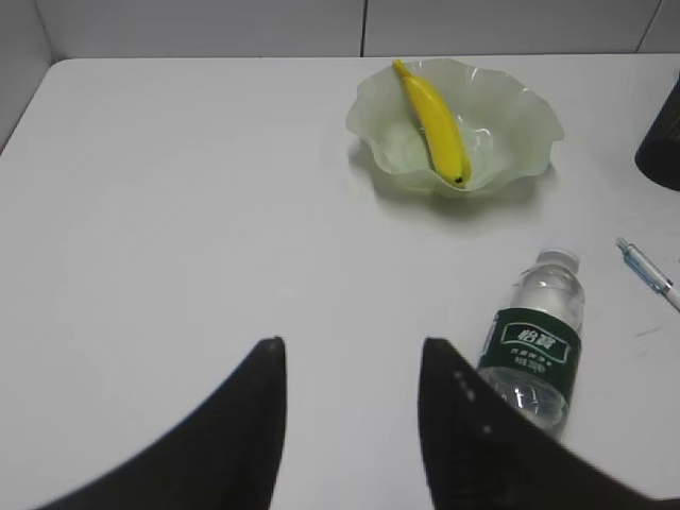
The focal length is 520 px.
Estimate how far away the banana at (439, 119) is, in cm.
53.7
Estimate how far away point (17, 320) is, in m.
0.40
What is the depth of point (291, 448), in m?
0.34
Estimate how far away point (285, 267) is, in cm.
44.8
